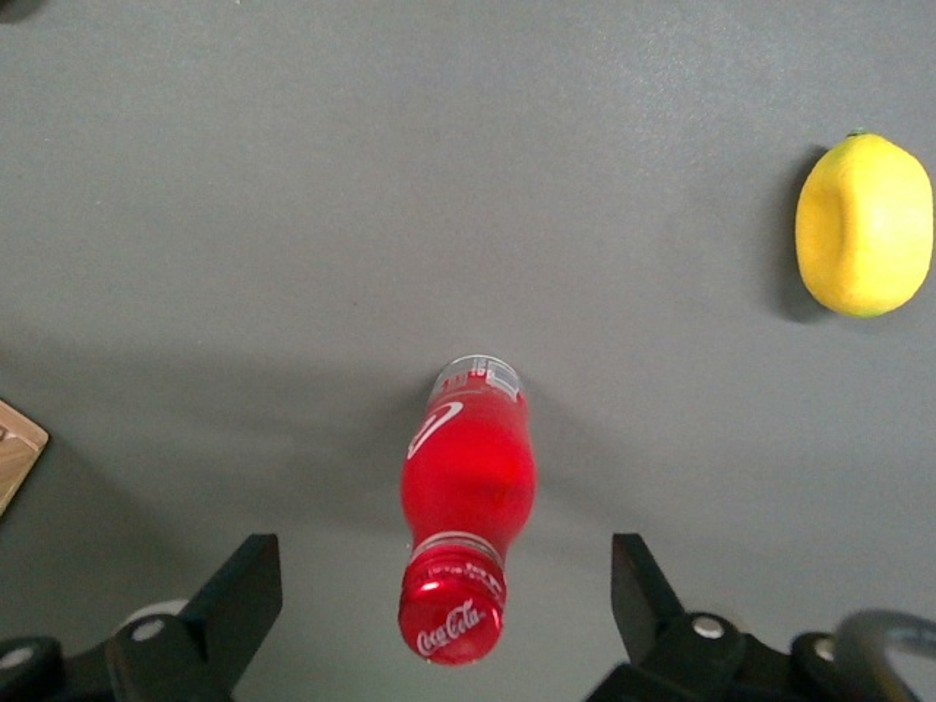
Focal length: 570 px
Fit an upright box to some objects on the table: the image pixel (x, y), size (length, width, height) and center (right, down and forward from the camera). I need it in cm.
- red coca-cola bottle: [468, 478], [4.3, 4.0, 18.6], [0.2, 3.5, 22.5] cm

